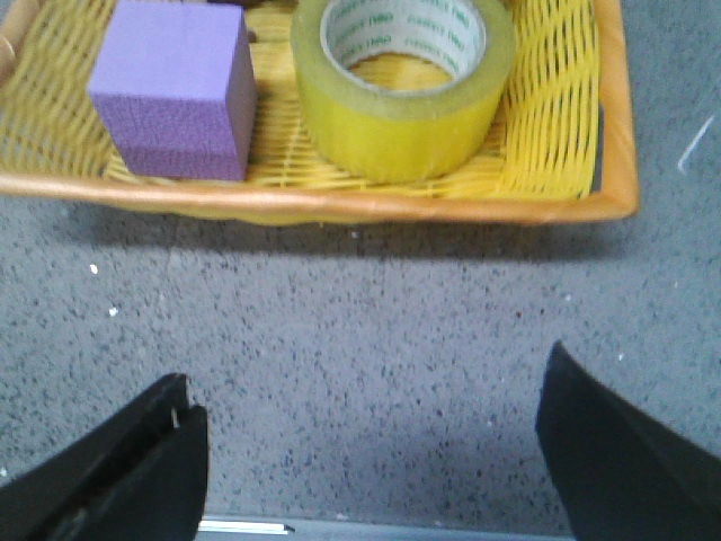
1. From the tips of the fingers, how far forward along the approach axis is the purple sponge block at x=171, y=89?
Approximately 16 cm.
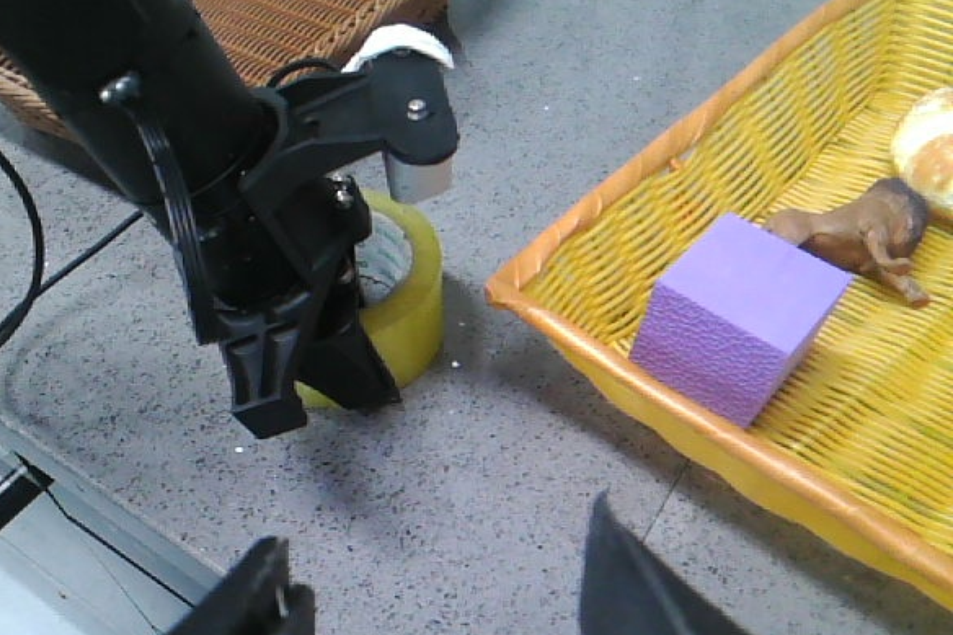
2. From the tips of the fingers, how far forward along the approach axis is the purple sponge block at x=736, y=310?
Approximately 21 cm.
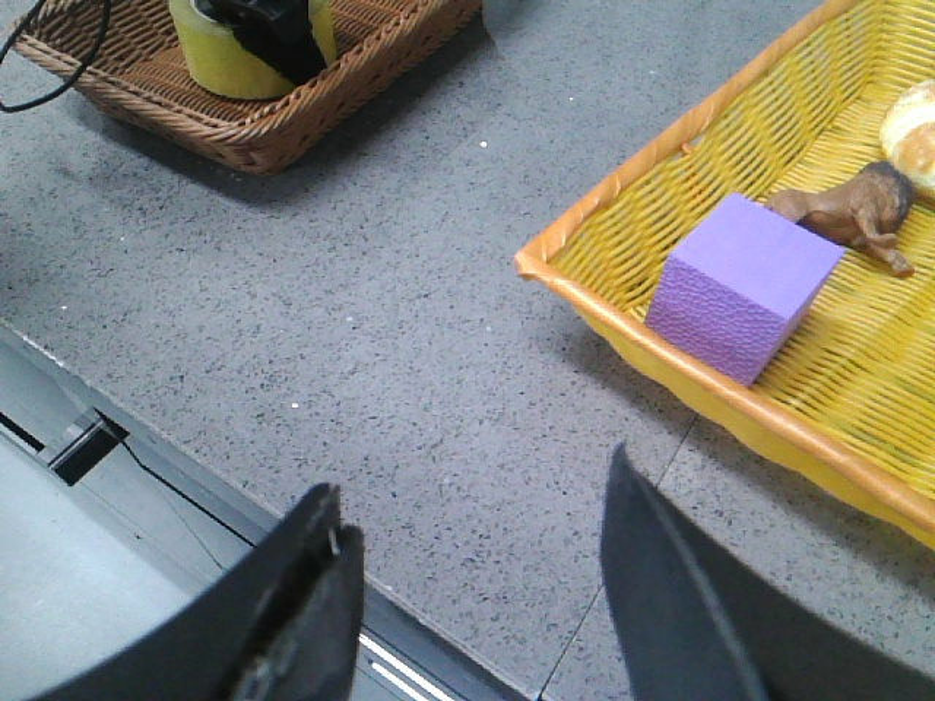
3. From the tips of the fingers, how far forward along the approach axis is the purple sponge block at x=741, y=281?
Approximately 21 cm.
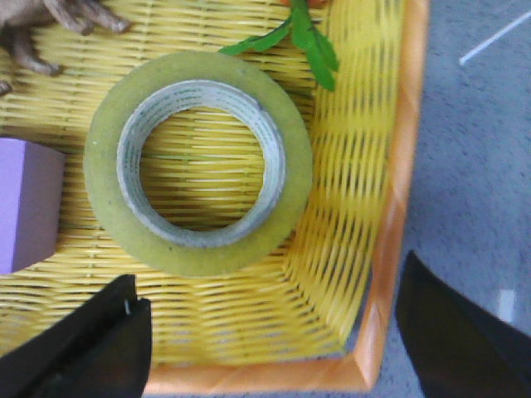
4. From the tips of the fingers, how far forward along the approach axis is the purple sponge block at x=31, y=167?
Approximately 9 cm.
